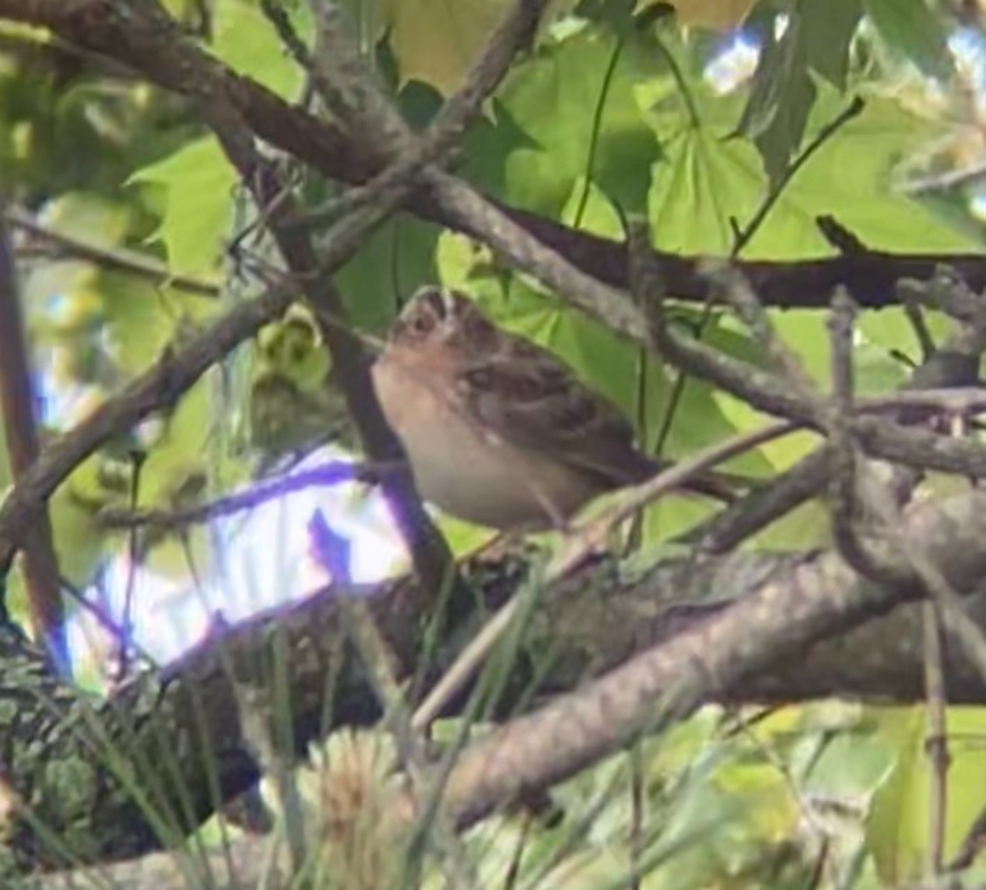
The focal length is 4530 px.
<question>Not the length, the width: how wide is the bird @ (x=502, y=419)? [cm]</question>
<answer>6.6 cm</answer>
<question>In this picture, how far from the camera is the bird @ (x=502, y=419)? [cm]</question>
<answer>160.1 cm</answer>
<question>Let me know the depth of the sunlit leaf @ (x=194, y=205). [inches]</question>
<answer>54.0 in</answer>
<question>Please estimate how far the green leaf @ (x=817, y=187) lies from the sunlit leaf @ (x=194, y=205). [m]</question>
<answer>0.194 m</answer>
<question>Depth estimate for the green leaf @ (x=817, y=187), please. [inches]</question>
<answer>55.3 in</answer>
